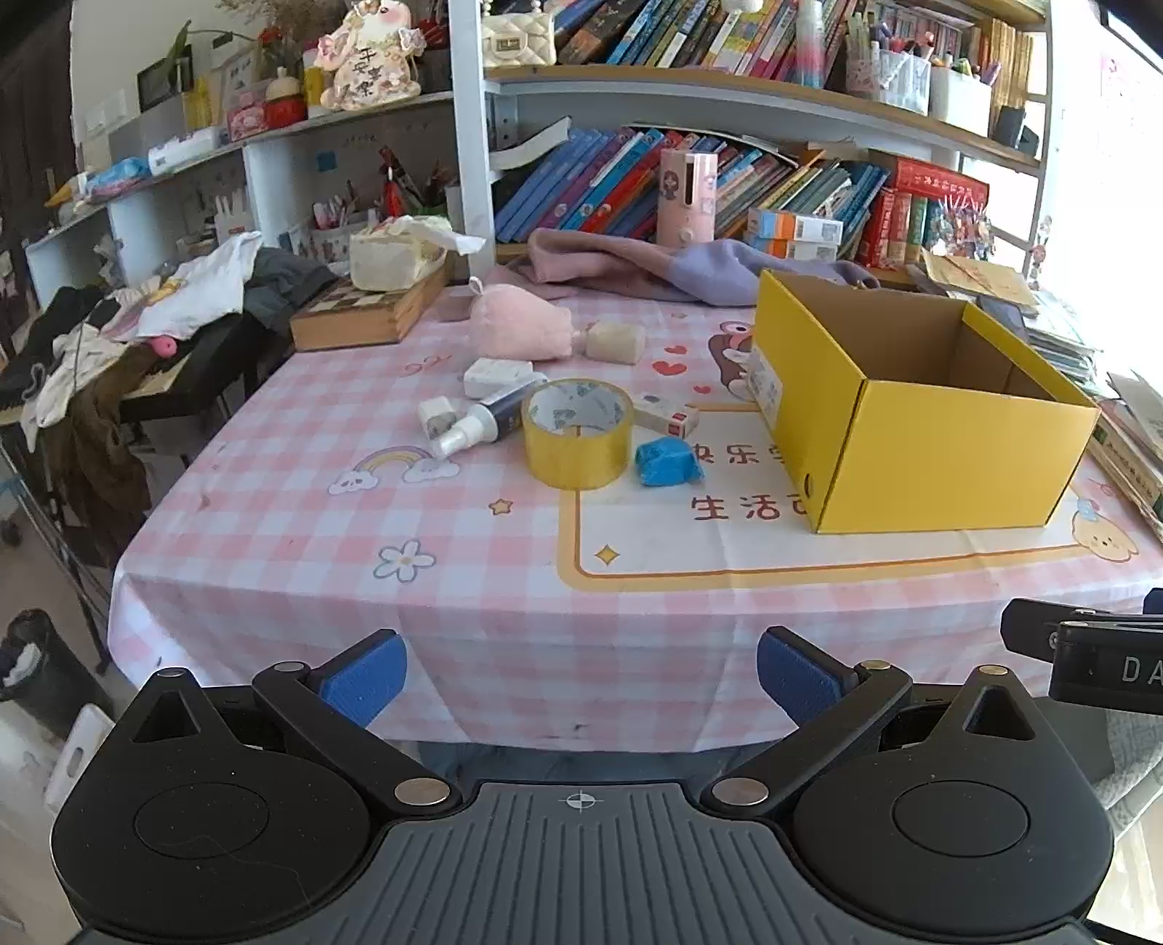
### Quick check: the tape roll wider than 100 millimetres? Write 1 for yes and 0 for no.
0

